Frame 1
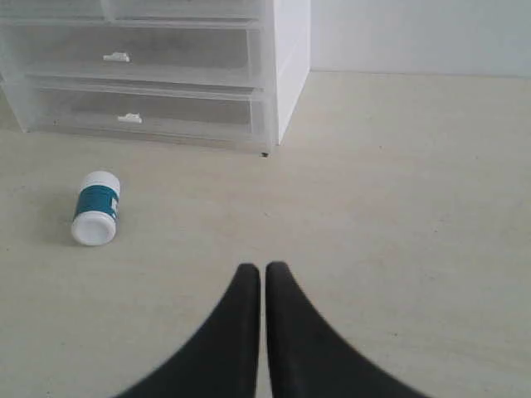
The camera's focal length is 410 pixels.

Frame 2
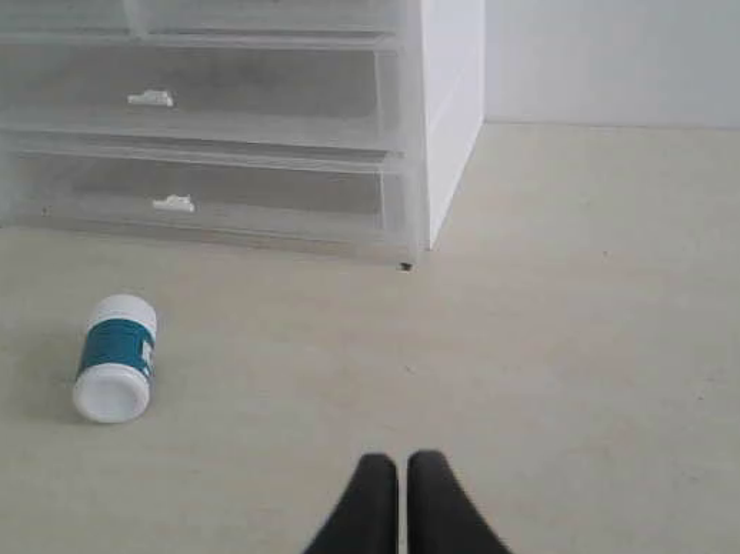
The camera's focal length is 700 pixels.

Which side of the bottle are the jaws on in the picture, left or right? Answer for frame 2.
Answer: right
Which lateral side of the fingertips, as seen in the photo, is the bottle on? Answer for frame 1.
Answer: left
